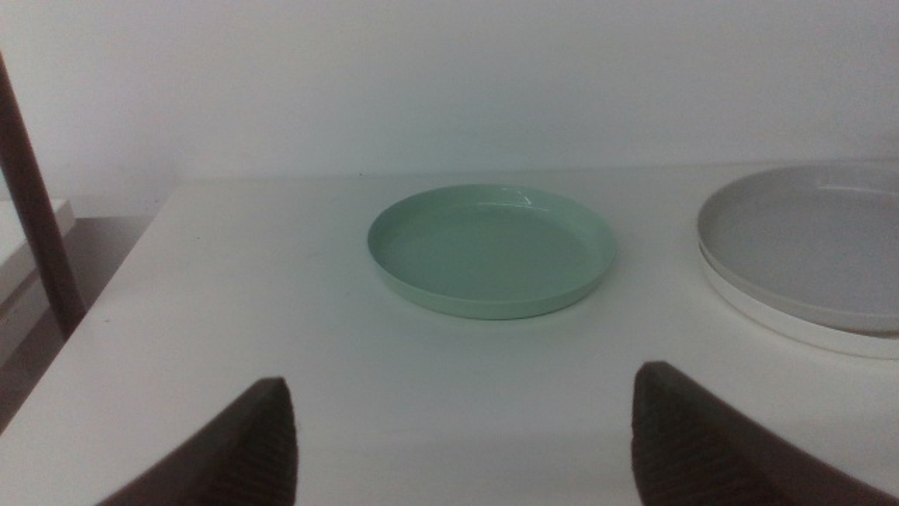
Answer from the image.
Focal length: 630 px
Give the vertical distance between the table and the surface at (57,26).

0.146 m.

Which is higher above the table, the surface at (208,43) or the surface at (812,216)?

The surface at (208,43).

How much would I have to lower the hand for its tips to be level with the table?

0.153 m.

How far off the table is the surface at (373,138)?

0.038 m.

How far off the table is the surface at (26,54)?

0.124 m.

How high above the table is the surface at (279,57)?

0.115 m.

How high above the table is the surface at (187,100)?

0.079 m.

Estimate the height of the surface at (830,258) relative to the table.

0.000 m.

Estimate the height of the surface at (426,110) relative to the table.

0.064 m.

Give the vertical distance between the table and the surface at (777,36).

0.125 m.

